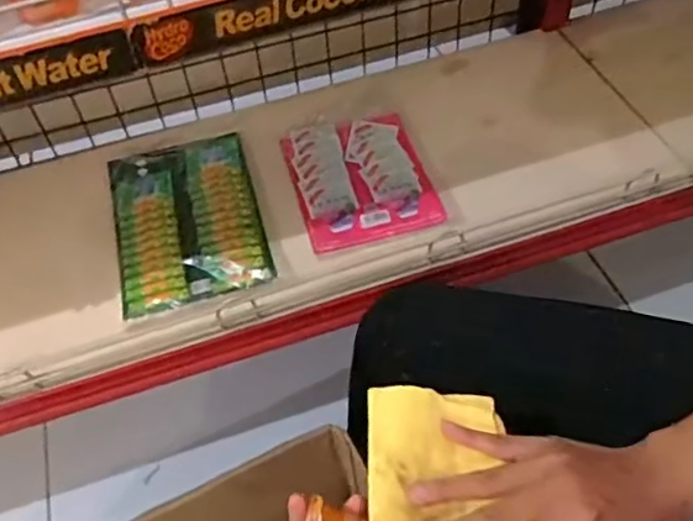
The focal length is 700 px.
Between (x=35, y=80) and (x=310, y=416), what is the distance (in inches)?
25.74

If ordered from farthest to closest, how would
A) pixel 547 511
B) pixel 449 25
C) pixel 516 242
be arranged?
pixel 449 25, pixel 516 242, pixel 547 511

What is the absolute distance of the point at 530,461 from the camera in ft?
1.451

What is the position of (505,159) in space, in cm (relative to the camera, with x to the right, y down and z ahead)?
(19.8, -12.6, 87.1)

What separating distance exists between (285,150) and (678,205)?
1.595ft

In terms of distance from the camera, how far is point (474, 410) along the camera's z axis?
47.9 cm

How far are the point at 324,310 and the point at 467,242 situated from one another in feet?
0.576

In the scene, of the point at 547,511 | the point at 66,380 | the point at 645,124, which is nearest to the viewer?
the point at 547,511

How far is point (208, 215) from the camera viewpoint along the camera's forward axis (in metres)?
0.822

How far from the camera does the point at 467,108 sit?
0.943 meters

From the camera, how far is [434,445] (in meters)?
0.459

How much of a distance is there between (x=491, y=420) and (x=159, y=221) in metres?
0.489

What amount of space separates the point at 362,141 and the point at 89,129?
1.262ft

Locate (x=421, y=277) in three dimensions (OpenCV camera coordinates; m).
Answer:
(0.083, 0.018, 0.780)

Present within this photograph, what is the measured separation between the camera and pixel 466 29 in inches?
41.22

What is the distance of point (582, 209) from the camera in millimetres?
804

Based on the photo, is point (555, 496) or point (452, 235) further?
point (452, 235)

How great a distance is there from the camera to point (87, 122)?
37.36 inches

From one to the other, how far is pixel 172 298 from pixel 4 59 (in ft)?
1.171

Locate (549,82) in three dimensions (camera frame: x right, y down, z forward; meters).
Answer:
(0.283, -0.250, 0.972)

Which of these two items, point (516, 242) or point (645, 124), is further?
point (645, 124)

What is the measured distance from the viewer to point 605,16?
109.0cm

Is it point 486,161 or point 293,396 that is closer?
point 486,161
